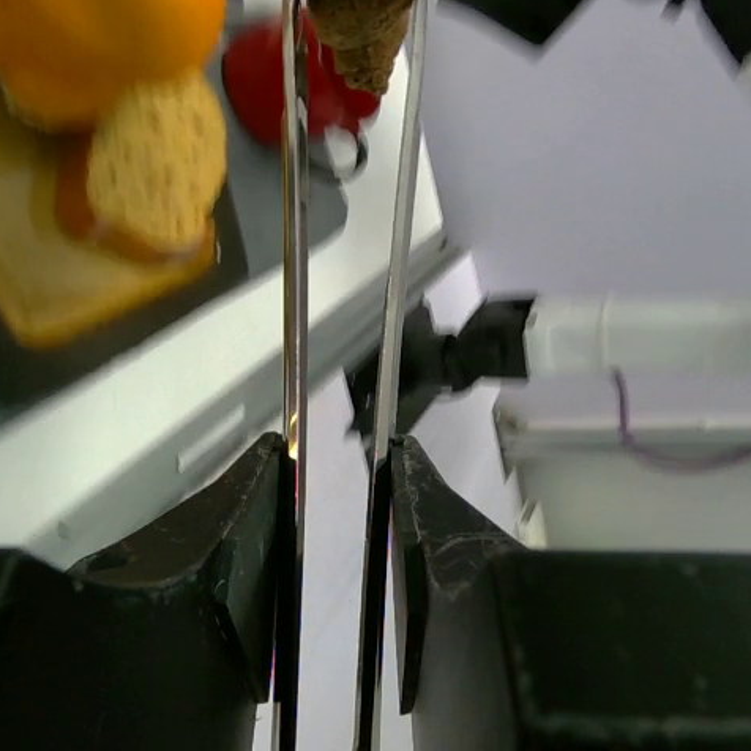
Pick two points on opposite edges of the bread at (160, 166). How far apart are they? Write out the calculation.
Actual size ≈ 9.4 cm
Edges: (60, 166), (226, 166)
Size in pixels = 226 − 60 = 166 px
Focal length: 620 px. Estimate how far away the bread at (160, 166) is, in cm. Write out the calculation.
Distance = focal length × actual size / size in pixels = 620 × 9.4 / 166 = 35.1 cm
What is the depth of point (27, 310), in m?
0.29
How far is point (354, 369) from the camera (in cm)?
57.7
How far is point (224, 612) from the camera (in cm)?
7.6
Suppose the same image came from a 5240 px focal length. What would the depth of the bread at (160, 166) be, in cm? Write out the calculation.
Distance = focal length × actual size / size in pixels = 5240 × 9.4 / 166 = 296.7 cm
